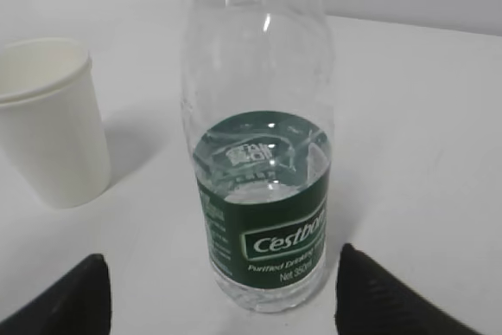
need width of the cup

My estimate is 6.3 cm.

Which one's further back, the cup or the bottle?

the cup

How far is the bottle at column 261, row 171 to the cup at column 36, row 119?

~14.3 cm

